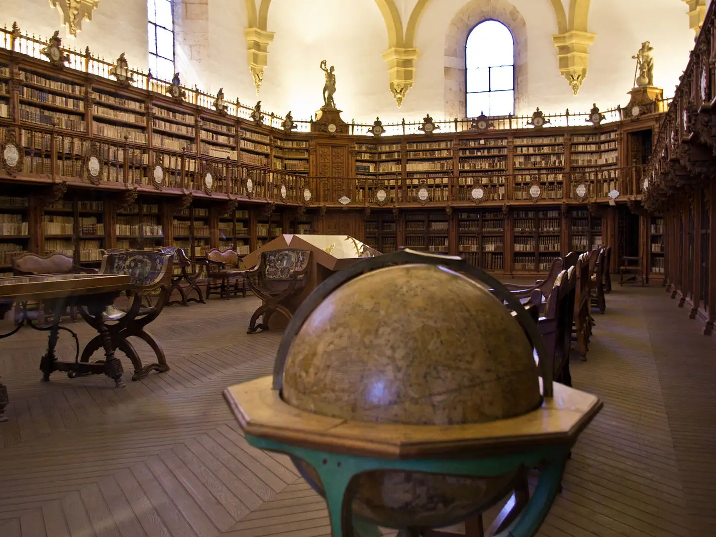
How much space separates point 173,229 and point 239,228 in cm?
192

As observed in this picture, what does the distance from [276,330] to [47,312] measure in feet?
8.91

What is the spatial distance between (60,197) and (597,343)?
748 cm

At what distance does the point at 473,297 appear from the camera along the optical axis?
1135 mm

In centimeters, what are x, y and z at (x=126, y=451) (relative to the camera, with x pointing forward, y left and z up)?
(279, 113, -90)

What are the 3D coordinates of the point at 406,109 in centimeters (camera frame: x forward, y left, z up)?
(1720, -148, 486)

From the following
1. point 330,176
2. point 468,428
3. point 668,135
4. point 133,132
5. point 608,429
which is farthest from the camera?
point 330,176

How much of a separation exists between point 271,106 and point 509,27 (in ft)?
24.6

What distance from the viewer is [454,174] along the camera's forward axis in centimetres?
1463

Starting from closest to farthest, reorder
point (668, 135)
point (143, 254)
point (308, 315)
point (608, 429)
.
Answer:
point (308, 315) → point (608, 429) → point (143, 254) → point (668, 135)

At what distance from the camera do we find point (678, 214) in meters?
9.43

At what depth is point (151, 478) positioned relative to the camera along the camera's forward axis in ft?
8.07

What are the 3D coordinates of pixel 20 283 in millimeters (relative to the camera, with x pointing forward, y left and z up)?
(3237, 1913, -86)

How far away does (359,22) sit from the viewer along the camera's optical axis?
17471 millimetres

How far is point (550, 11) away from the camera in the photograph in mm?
16078

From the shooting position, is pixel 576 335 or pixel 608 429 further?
pixel 576 335

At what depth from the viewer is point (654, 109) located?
12572 millimetres

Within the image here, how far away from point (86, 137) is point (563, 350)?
26.6 feet

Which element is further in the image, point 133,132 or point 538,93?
point 538,93

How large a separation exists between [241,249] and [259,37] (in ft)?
21.5

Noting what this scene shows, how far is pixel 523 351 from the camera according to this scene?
1.12 meters

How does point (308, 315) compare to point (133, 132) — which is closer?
point (308, 315)

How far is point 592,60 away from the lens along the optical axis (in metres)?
15.6
